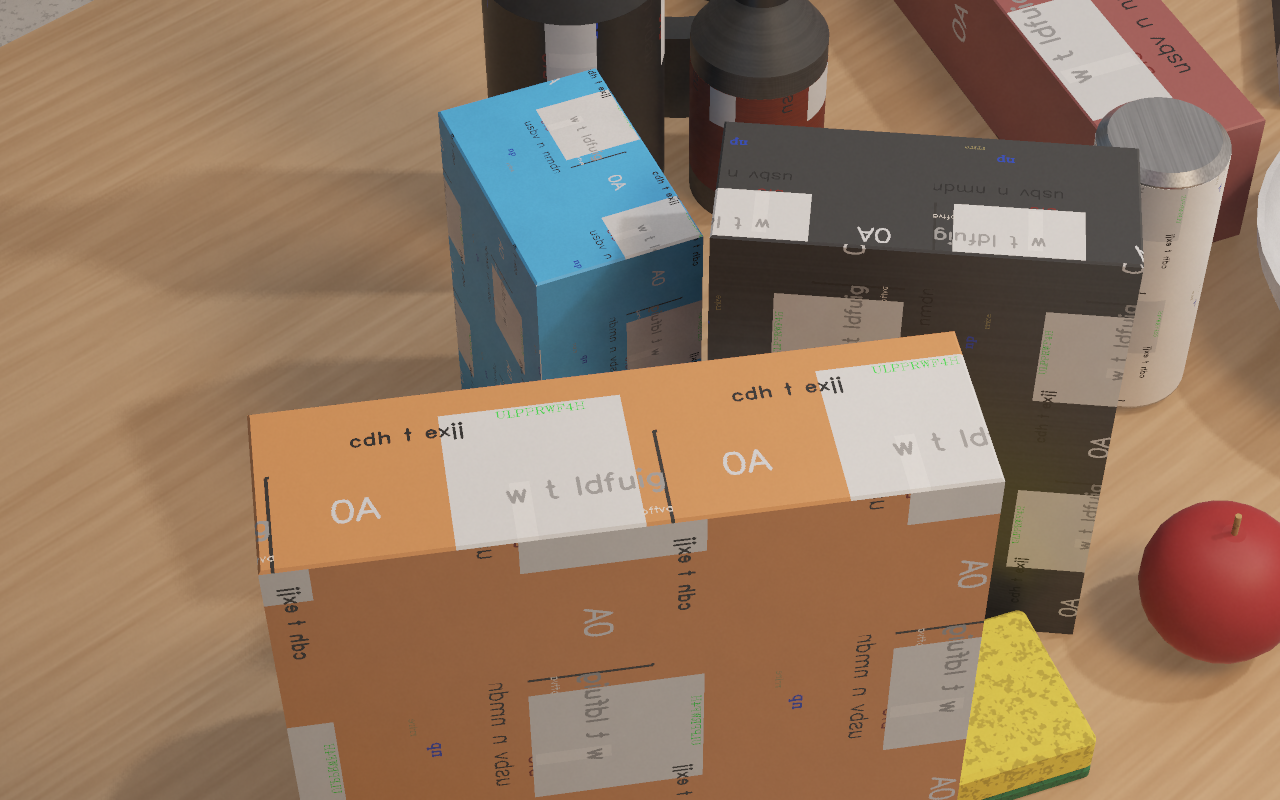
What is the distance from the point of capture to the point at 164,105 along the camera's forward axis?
1.215 meters

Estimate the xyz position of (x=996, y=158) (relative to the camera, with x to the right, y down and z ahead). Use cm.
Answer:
(12.4, -8.4, 88.4)

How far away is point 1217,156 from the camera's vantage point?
3.234 feet

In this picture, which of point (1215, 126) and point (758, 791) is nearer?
point (758, 791)

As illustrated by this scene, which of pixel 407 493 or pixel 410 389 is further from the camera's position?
pixel 410 389

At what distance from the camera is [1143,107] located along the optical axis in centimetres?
100.6

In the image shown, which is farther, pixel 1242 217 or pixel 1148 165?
pixel 1242 217

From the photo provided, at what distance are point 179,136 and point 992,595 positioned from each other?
1.516 ft

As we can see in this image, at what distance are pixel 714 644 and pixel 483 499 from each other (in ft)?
0.275

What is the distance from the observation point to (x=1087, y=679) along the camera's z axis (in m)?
0.981

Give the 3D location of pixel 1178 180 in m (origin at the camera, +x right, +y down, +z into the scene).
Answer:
(0.208, -0.085, 0.979)

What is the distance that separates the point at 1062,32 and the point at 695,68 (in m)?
0.169

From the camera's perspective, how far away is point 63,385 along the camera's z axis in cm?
109.1

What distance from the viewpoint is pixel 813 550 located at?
2.253 ft

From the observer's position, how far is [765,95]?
1.099m

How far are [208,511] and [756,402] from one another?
406 millimetres

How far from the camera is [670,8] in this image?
4.143 feet
